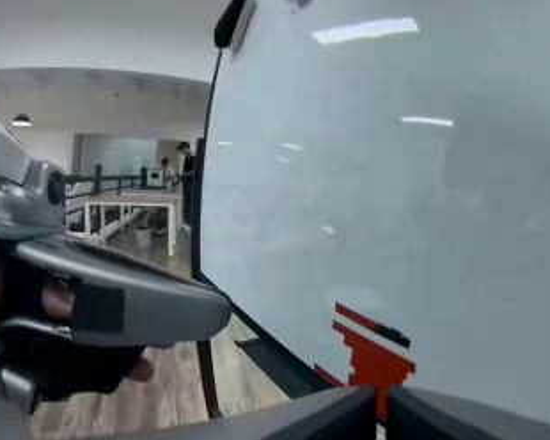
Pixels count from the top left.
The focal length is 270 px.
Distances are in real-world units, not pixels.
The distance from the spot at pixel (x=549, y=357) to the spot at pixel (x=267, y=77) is 19.1 inches.
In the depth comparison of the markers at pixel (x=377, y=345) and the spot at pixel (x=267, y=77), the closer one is the markers at pixel (x=377, y=345).
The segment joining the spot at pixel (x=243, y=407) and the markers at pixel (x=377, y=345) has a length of 55.0 inches.
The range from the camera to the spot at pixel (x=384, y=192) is 8.7 inches.
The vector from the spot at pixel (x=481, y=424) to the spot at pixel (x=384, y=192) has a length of 7.8 inches.
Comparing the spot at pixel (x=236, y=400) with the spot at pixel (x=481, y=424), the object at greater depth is the spot at pixel (x=236, y=400).
